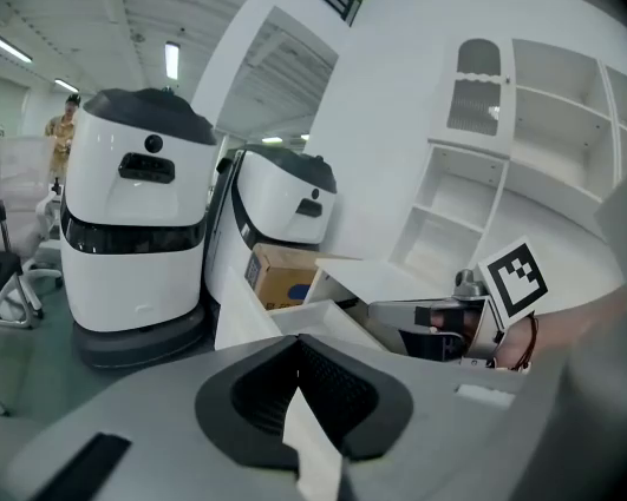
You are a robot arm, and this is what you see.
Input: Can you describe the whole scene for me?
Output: This is a wide-angle indoor view over a grey gripper with black jaws. Two big white machines with dark tops stand on the left, and there are white shelves against the wall on the right. A cardboard box, some white panels and a black-and-white square marker are in the middle area, with a person in the far left background.
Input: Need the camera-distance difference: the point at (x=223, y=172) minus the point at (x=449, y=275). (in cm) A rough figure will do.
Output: 21 centimetres
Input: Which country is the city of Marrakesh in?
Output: Marrakesh is in Morocco.
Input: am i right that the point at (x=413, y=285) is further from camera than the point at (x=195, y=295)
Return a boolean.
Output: False
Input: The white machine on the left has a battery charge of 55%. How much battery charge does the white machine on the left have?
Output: Its battery charge is 55%.
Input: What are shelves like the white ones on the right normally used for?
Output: They are normally used for storing or displaying things.
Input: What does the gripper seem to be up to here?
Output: It's hard to say for sure, but the gripper seems to be working near an open white drawer or box-like piece of furniture.
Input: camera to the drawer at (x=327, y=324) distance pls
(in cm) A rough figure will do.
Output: 50 centimetres
